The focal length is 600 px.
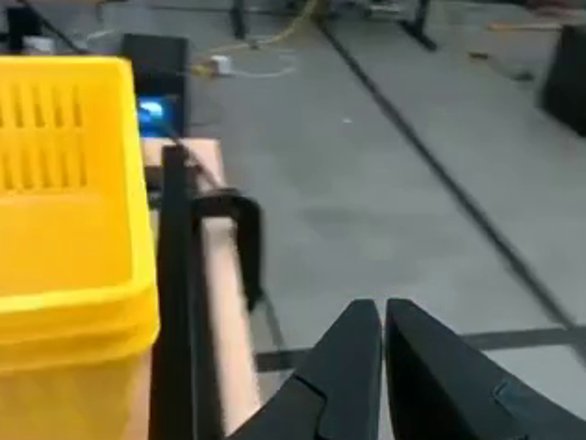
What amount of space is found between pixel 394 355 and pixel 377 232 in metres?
2.022

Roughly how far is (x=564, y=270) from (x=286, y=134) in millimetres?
1348

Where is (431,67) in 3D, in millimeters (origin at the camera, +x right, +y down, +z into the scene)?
(905, -988, 3883)

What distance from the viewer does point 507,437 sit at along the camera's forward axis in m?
0.059

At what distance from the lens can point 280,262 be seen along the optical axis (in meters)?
1.894

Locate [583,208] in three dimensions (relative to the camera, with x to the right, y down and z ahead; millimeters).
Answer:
(1187, -46, 2372)

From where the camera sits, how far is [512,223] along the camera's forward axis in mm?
2217

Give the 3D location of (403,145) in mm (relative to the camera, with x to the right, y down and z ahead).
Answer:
(513, -341, 2759)

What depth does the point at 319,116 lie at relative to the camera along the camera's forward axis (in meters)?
2.987

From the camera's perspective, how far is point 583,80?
121.05 inches

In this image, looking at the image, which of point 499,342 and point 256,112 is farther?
point 256,112

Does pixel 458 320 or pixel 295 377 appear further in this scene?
pixel 458 320

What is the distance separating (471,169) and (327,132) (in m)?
0.685

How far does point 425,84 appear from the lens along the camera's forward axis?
3579mm

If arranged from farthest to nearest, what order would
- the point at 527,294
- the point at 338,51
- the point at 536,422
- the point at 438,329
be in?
the point at 338,51
the point at 527,294
the point at 438,329
the point at 536,422

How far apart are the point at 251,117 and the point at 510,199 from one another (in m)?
1.253

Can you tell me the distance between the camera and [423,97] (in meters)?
3.380

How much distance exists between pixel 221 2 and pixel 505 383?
484.4cm

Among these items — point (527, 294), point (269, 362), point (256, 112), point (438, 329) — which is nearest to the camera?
point (438, 329)

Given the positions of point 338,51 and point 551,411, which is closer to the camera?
point 551,411

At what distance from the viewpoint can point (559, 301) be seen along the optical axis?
1.807 metres

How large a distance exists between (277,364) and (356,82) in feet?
7.696

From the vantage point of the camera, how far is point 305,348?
1.559 metres
